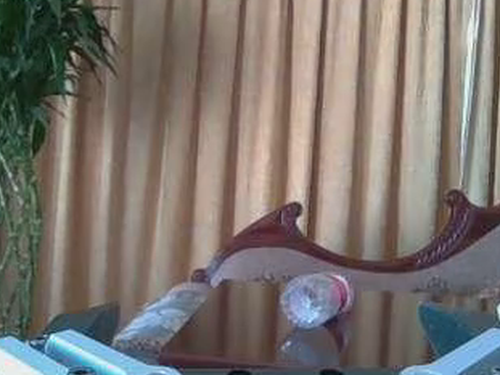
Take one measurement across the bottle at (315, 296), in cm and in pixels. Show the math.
Physical size ~ 6.0 cm
Edges: (305, 276), (327, 320)
Size in pixels = sqrt((327 - 305)**2 + (320 - 276)**2) = 49 px
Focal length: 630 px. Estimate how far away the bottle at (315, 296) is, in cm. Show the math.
Depth = focal length * physical size / size in pixels = 630 * 6.0 / 49 = 77.1 cm
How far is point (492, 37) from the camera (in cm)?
266.2
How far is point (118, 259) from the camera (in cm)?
278.7
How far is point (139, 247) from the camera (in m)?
2.819
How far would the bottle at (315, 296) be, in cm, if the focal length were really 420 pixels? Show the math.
Depth = focal length * physical size / size in pixels = 420 * 6.0 / 49 = 51.4 cm
